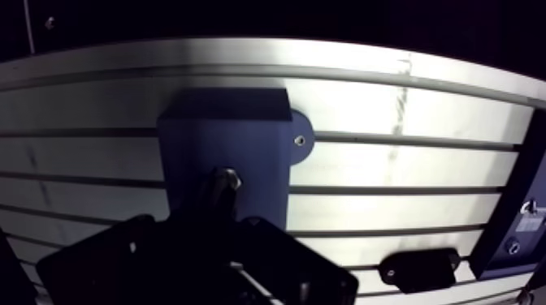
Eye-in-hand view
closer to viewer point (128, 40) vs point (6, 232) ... point (128, 40)
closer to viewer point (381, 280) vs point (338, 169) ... point (338, 169)
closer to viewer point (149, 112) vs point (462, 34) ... point (149, 112)
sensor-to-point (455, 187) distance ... 270 mm
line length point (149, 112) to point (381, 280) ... 285 mm
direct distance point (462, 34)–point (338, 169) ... 1191 mm
